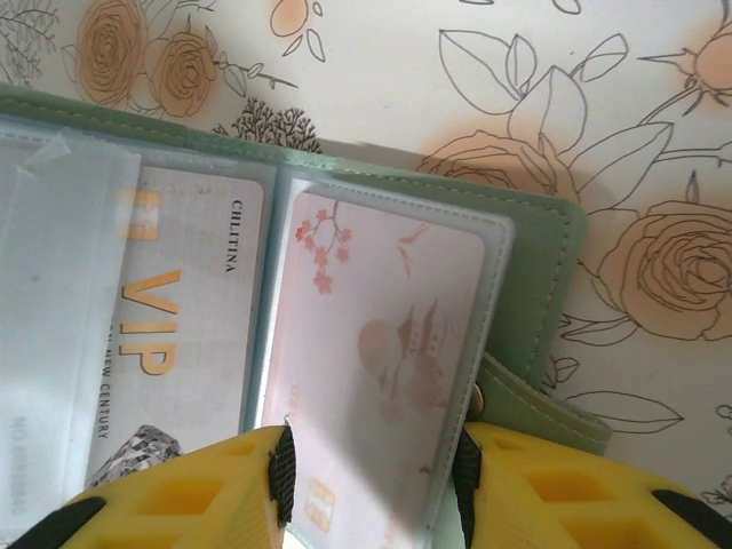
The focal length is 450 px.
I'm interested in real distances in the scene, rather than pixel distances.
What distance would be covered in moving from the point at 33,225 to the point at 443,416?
8.9 centimetres

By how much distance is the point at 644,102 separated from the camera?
0.280 feet

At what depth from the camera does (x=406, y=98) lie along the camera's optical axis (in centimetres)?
10.8

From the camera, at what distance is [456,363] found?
0.086 metres

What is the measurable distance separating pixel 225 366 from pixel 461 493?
0.215 feet

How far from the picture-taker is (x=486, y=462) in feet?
0.239

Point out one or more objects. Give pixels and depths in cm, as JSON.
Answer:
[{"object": "pale pink card", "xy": [378, 343], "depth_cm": 9.6}, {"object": "white VIP card", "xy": [172, 332], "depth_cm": 10.5}, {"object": "holder", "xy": [538, 263], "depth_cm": 9.1}]

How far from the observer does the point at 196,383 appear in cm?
11.2

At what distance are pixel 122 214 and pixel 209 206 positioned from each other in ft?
0.060

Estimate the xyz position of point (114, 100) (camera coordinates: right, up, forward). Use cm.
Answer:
(-9.1, 6.2, 15.8)

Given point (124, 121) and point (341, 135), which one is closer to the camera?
point (124, 121)

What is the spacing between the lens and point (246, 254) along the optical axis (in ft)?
0.368

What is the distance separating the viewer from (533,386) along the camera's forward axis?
0.094m

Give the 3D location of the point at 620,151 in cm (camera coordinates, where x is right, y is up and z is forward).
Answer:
(5.0, 2.4, 8.8)

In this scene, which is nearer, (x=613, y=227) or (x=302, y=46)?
(x=613, y=227)

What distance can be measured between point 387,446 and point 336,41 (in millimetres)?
100

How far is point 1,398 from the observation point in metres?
0.088
